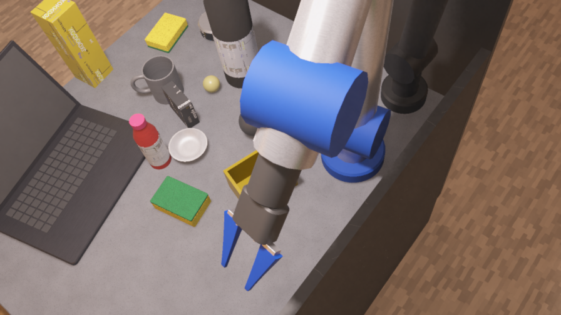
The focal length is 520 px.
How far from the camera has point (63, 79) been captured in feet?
6.972

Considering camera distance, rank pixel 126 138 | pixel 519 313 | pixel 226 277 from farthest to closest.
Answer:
pixel 519 313, pixel 126 138, pixel 226 277

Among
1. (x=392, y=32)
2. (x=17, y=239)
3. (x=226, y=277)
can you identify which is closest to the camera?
(x=226, y=277)

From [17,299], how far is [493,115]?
1.574 metres

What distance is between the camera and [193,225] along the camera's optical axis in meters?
1.028

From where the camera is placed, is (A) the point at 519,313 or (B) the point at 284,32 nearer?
(B) the point at 284,32

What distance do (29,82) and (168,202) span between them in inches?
16.17

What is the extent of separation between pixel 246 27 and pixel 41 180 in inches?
21.61

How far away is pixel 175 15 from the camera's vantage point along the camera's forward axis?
1306 millimetres

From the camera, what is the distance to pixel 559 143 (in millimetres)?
1752

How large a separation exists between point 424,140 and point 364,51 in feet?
0.690

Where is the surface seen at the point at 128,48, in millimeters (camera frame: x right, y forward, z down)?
(-385, 1304, -276)

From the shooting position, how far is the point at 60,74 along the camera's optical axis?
214.1 centimetres

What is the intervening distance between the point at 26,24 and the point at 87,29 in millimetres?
1407

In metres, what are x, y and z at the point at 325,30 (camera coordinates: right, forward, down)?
(0.047, 0.542, -0.133)

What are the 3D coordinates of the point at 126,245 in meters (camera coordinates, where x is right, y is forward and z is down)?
(-0.306, 1.028, 0.177)

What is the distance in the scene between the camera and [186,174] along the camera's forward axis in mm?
1098

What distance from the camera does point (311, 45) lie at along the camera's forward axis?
54.3cm

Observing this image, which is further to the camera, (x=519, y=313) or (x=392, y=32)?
(x=519, y=313)

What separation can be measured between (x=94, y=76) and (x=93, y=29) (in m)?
1.155

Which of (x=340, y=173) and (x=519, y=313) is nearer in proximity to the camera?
(x=340, y=173)

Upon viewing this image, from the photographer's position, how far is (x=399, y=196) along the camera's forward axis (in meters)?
0.973

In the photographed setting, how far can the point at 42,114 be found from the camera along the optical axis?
113.7cm
